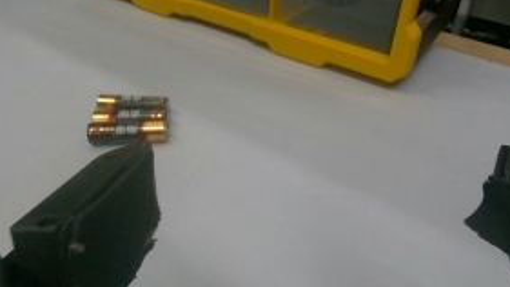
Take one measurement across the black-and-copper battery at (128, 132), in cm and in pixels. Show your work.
Actual size ≈ 5.0 cm
Edge pixels: (88, 132), (167, 132)
Size in pixels = 167 - 88 = 79 px
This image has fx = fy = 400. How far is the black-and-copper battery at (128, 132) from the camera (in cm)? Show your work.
Depth = focal length × actual size / size in pixels = 400 × 5.0 / 79 = 25.3 cm
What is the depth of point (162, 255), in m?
0.196
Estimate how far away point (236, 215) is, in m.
0.218
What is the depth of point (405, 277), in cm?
19.3
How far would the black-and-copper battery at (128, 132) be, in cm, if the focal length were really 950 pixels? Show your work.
Depth = focal length × actual size / size in pixels = 950 × 5.0 / 79 = 60.1 cm
